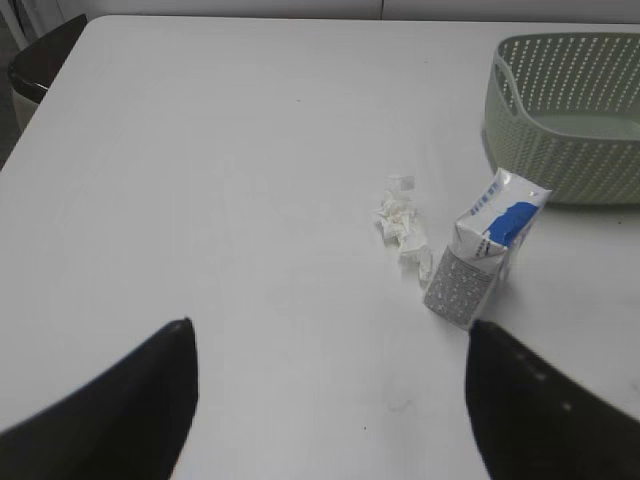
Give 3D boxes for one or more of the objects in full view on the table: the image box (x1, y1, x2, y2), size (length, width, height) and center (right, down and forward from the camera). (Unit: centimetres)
1. silver and blue package: [425, 169, 551, 329]; [6.6, 4.0, 10.7]; [11.6, 1.4, 35.3] cm
2. crumpled white tissue: [375, 175, 433, 283]; [8.4, 3.3, 4.4]; [6.9, -0.7, 40.8] cm

